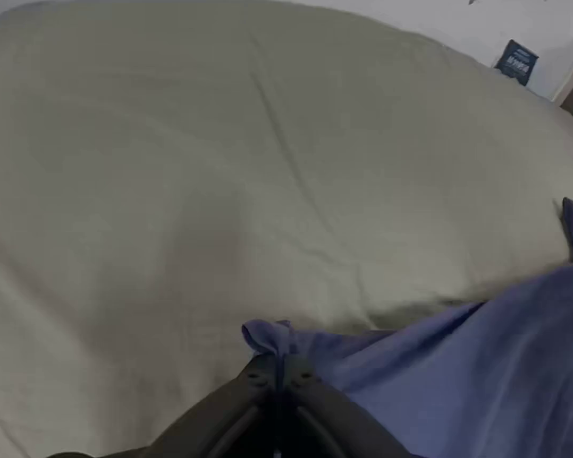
Input: hey which is further back, pixel (373, 147) or pixel (167, 18)
Output: Pixel (167, 18) sits farther back.
Input: i need the depth for pixel (542, 272)
I need it in cm.
Output: It's roughly 25.1 cm from the lens.
Input: Can you tell me which is farther away, pixel (197, 57) or pixel (125, 160)?
Output: Pixel (197, 57) is the farther one.
Input: Between pixel (125, 160) and pixel (167, 18), how far is it, in cm?
Output: About 41.6 cm.
